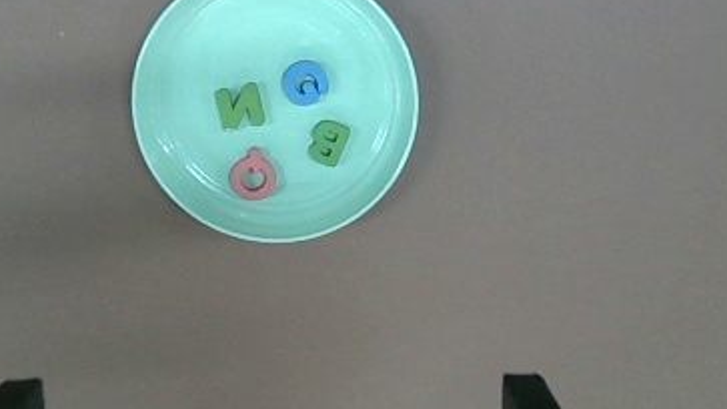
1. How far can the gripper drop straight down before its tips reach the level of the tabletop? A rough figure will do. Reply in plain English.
The drop is 16 inches.
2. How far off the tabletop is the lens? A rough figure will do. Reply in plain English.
It's 22 inches up.
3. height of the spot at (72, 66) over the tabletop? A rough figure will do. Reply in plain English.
Its height is 0 inches.
